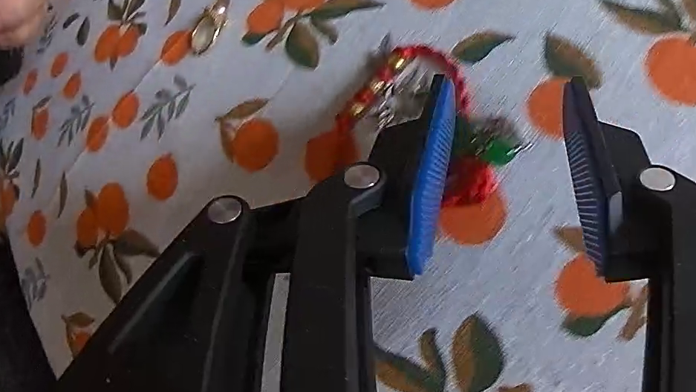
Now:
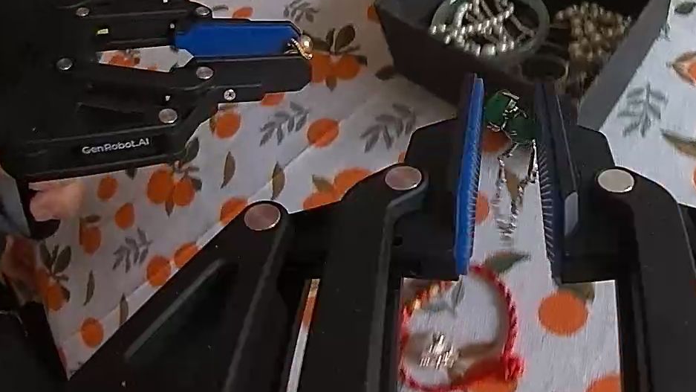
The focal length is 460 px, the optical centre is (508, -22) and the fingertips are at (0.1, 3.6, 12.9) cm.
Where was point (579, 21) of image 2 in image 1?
out of view
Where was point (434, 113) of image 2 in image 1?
out of view
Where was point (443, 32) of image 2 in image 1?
out of view
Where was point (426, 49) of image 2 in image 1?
out of view
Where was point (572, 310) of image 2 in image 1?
[554, 103]
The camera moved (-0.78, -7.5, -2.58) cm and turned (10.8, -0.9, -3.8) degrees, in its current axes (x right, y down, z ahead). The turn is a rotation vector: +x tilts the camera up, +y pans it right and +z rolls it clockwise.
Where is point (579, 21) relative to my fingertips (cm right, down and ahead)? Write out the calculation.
In image 1: out of view, so can't triangulate
Depth ~ 27.3 cm
Right of the camera = (x - centre x) * depth / focal length = (579 - 508) * 27.3 / 460 = 4.2 cm
Down from the camera = (y - centre y) * depth / focal length = (21 - (-22)) * 27.3 / 460 = 2.6 cm
Offset = (right, down, depth) - fingertips = (4.2, 2.6, 27.3) - (0.1, 3.6, 12.9) = (4.1, -1.0, 14.4) cm
Between the fingers? no
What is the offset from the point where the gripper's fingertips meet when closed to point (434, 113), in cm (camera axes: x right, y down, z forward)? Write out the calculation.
In image 1: out of view, so can't triangulate
Depth ~ 25.0 cm
Right of the camera ~ -4.2 cm
Down from the camera ~ 7.6 cm
Offset = (right, down, depth) - fingertips = (-4.2, 7.6, 25.0) - (0.1, 3.6, 12.9) = (-4.3, 4.0, 12.1) cm
Between the fingers? no
